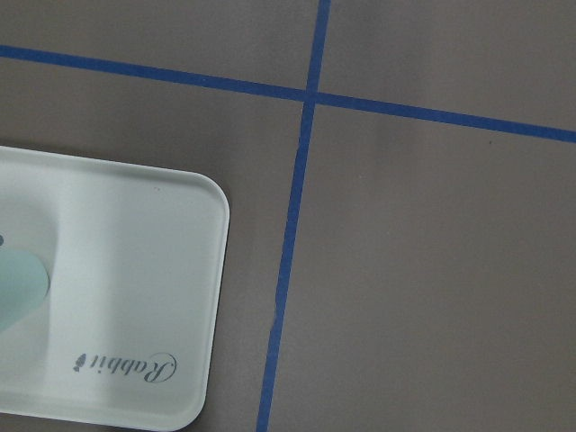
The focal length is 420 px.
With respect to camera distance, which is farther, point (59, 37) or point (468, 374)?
point (468, 374)

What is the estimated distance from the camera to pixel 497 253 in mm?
373

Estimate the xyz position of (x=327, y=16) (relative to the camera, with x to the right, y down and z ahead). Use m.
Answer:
(0.034, -0.171, 0.359)

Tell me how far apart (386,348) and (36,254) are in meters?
0.318

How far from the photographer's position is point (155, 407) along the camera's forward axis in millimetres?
366

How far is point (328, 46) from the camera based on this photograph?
360 millimetres

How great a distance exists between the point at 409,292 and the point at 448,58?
20.8 centimetres

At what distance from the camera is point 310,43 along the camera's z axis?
0.359 m

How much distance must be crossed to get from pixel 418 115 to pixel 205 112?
0.186m

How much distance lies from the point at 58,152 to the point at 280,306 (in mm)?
234

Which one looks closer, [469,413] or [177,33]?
[177,33]

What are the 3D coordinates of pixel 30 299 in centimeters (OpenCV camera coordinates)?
(-22.2, 7.3, 35.7)

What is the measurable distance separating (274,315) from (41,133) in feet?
0.840

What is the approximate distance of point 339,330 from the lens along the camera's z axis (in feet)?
1.219

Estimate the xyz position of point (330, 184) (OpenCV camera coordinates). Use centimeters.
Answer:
(3.7, -2.6, 36.5)

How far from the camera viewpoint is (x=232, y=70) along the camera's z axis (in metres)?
0.358

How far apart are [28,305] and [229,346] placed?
176 mm

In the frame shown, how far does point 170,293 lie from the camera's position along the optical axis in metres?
0.363

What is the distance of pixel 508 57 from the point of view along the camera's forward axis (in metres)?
0.364

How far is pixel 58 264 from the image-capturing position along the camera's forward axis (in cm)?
35.9
